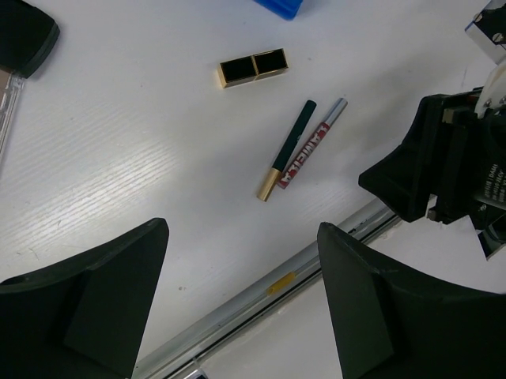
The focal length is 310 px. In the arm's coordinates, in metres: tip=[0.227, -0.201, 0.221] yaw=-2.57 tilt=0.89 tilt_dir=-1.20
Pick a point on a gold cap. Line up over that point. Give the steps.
Gold cap: at (274, 174)
Going straight down, the gripper lands at: (204, 203)
Offset right in the image ≈ 0.079 m
Offset up in the image ≈ 0.034 m
Image right, in the arm's axes = (cos(yaw), sin(yaw)) = (cos(-2.57), sin(-2.57)) = (-0.841, -0.541)
Image up, in the arm's axes = (-sin(yaw), cos(yaw)) = (0.541, -0.841)
Move = offset right × image right + offset up × image up = 0.079 × (-0.841, -0.541) + 0.034 × (0.541, -0.841) = (-0.048, -0.071) m
New position = tip + move = (0.227, -0.201) + (-0.048, -0.071) = (0.179, -0.272) m
Distance to move = √((-0.048)² + (-0.071)²) = 0.086 m
Already lined up (within 0.02 m)? 0.086 ≥ 0.02, so no
